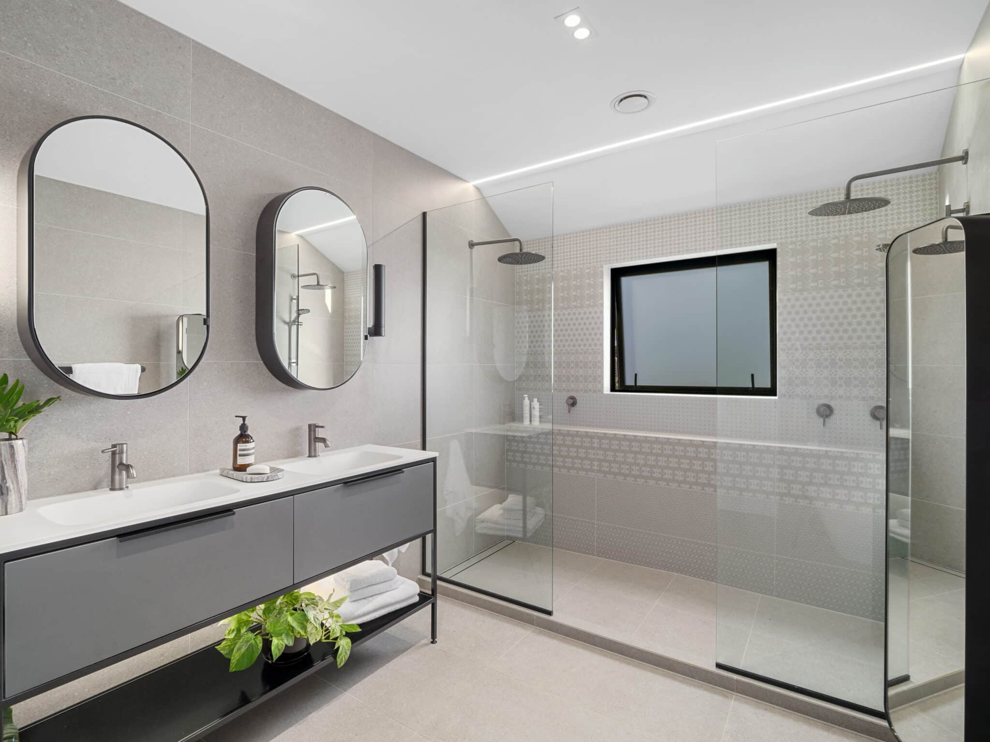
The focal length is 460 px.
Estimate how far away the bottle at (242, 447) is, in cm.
171.4
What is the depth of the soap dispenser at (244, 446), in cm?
171.4
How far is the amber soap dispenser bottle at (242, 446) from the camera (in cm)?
171.4
